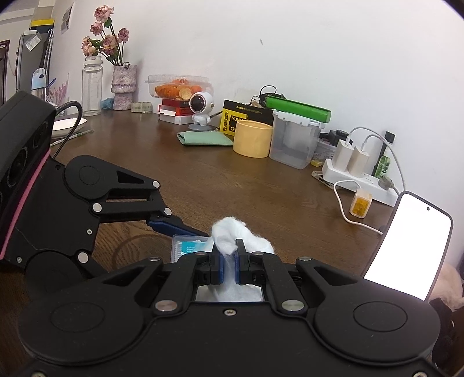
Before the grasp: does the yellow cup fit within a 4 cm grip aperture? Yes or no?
no

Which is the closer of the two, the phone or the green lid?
the phone

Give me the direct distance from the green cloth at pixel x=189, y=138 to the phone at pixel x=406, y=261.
about 54.1 cm

